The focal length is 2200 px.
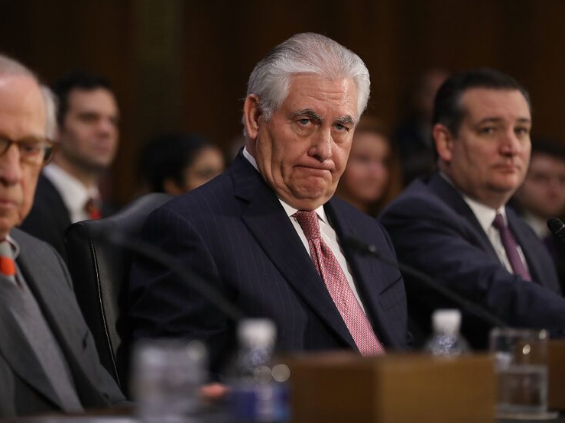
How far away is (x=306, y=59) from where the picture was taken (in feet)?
21.0

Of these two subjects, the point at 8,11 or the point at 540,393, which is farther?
the point at 8,11

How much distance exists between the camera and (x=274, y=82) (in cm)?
642

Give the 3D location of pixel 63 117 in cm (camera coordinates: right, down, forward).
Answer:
(-115, -49, 1154)

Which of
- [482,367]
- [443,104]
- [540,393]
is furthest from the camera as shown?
[443,104]

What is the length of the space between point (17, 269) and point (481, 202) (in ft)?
10.5

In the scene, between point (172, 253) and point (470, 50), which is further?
point (470, 50)

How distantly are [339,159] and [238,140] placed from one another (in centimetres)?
661

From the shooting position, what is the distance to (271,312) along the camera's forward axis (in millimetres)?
5855

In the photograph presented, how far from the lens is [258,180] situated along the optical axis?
6429 millimetres

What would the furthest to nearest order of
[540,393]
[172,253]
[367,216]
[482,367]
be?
1. [367,216]
2. [172,253]
3. [540,393]
4. [482,367]

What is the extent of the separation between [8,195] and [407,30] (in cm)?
1031

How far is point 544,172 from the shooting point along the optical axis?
42.8 feet

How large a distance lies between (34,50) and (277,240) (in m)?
9.28

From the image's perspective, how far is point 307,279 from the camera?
19.9 ft

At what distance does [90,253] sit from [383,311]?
941 mm

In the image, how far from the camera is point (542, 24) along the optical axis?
14752 millimetres

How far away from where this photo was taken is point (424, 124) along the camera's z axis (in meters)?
14.2

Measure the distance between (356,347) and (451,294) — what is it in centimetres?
90

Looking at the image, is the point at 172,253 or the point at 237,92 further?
the point at 237,92

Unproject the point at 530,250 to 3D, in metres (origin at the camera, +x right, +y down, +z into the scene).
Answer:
(0.94, 0.15, 8.36)

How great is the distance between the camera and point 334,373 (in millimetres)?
3397

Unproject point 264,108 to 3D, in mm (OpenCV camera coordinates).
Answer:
(-54, -304, 6488)
